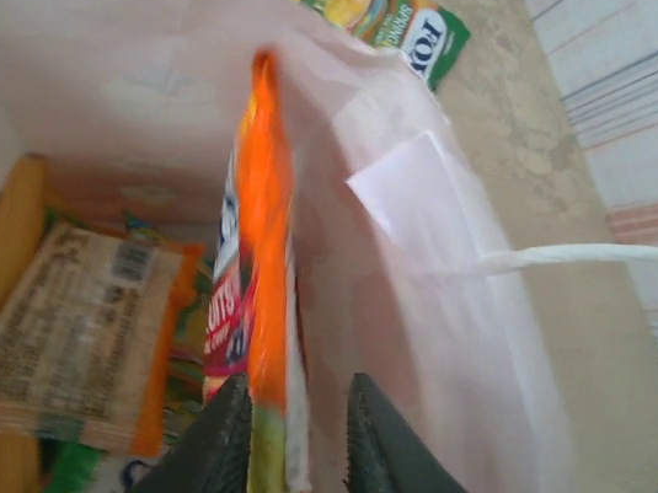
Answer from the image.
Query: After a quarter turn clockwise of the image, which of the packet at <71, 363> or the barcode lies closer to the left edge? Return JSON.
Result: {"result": "the packet"}
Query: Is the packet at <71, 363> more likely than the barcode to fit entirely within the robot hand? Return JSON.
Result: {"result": "no"}
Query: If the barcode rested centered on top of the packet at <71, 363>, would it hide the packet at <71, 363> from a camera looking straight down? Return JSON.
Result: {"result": "no"}
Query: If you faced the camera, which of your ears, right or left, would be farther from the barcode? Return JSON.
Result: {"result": "left"}
